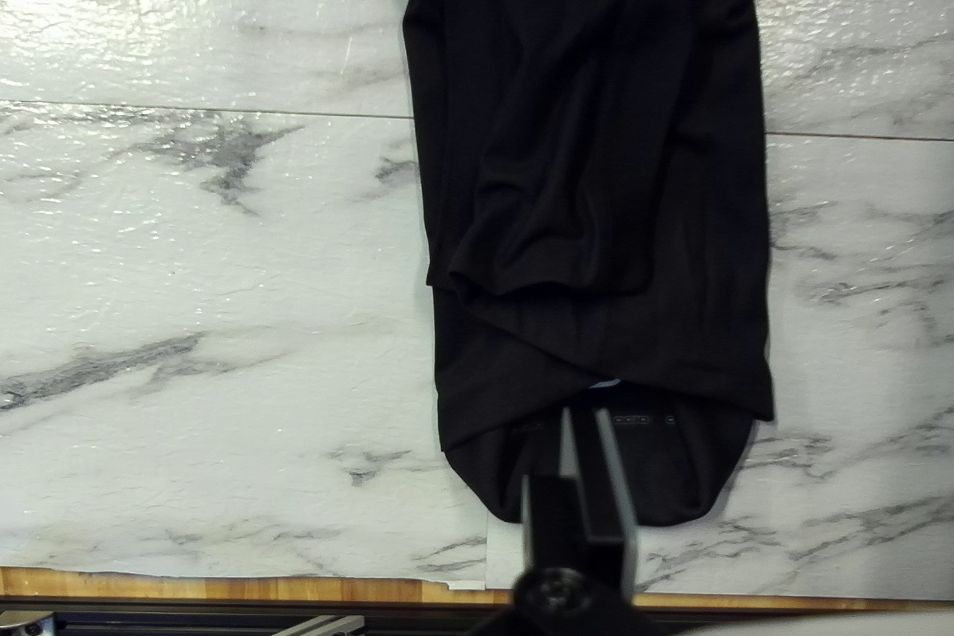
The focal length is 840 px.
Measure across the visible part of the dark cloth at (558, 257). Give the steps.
Physical size ≈ 18.6 cm
Edges: (430, 263), (767, 249)
Apparent size = sqrt((767 - 430)^2 + (263 - 249)^2) = 337 px
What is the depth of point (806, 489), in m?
0.515
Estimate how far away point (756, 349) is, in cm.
47.1
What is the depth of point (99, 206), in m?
0.460
